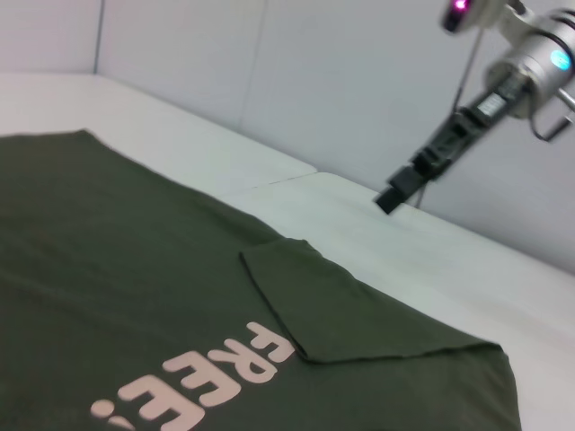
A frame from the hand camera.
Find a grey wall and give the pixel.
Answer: (x=270, y=81)
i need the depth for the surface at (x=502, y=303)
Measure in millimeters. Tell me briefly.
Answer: Maybe 640 mm.
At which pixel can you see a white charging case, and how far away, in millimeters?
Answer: The camera can't see the white charging case from here.
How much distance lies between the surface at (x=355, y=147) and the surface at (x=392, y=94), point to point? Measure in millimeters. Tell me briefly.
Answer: Straight line: 109 mm.
